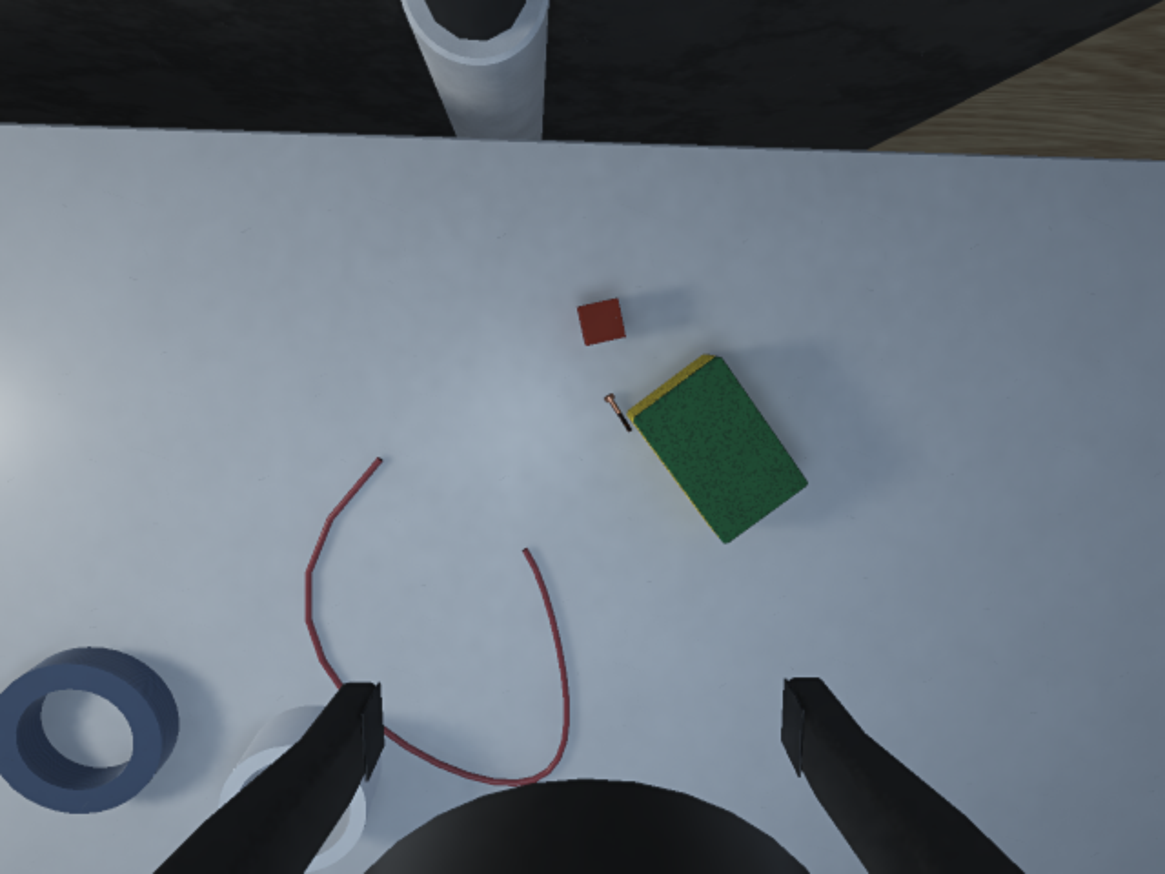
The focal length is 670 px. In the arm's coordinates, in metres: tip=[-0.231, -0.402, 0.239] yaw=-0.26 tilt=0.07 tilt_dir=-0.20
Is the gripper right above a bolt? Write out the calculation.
Bolt: pixel (616, 408)
Going straight down, the gripper lands at: (551, 465)
Error right in the image ≈ 0.046 m
Error up in the image ≈ 0.040 m
Image right, in the arm's axes = (cos(yaw), sin(yaw)) = (cos(-0.26), sin(-0.26)) = (0.966, -0.257)
Image up, in the arm's axes = (-sin(yaw), cos(yaw)) = (0.257, 0.966)
Move = error right × image right + error up × image up = 0.046 × (0.966, -0.257) + 0.040 × (0.257, 0.966) = (0.055, 0.027) m
New position = tip + move = (-0.231, -0.402) + (0.055, 0.027) = (-0.176, -0.375) m
Distance to move = √(0.055² + 0.027²) = 0.061 m
Lined up (within 0.02 m)? 0.061 ≥ 0.02, so no
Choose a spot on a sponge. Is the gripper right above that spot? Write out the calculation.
Sponge: pixel (718, 447)
Going straight down, the gripper lands at: (551, 465)
Error right in the image ≈ 0.110 m
Error up in the image ≈ 0.019 m
Image right, in the arm's axes = (cos(yaw), sin(yaw)) = (cos(-0.26), sin(-0.26)) = (0.966, -0.257)
Image up, in the arm's axes = (-sin(yaw), cos(yaw)) = (0.257, 0.966)
Move = error right × image right + error up × image up = 0.110 × (0.966, -0.257) + 0.019 × (0.257, 0.966) = (0.111, -0.010) m
New position = tip + move = (-0.231, -0.402) + (0.111, -0.010) = (-0.120, -0.412) m
Distance to move = √(0.111² + (-0.010)²) = 0.111 m
Lined up (within 0.02 m)? 0.111 ≥ 0.02, so no
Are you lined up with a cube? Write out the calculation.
Cube: pixel (601, 321)
Going straight down, the gripper lands at: (551, 465)
Error right in the image ≈ 0.033 m
Error up in the image ≈ 0.101 m
Image right, in the arm's axes = (cos(yaw), sin(yaw)) = (cos(-0.26), sin(-0.26)) = (0.966, -0.257)
Image up, in the arm's axes = (-sin(yaw), cos(yaw)) = (0.257, 0.966)
Move = error right × image right + error up × image up = 0.033 × (0.966, -0.257) + 0.101 × (0.257, 0.966) = (0.058, 0.089) m
New position = tip + move = (-0.231, -0.402) + (0.058, 0.089) = (-0.173, -0.313) m
Distance to move = √(0.058² + 0.089²) = 0.106 m
Lined up (within 0.02 m)? 0.106 ≥ 0.02, so no
